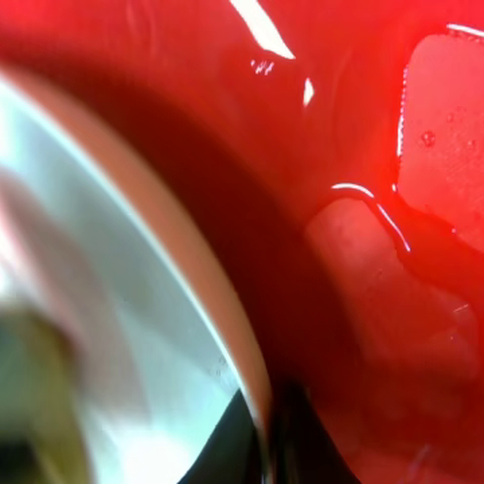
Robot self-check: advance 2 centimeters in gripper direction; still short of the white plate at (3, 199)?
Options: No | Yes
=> Yes
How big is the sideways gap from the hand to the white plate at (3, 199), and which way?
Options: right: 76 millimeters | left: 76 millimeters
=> left: 76 millimeters
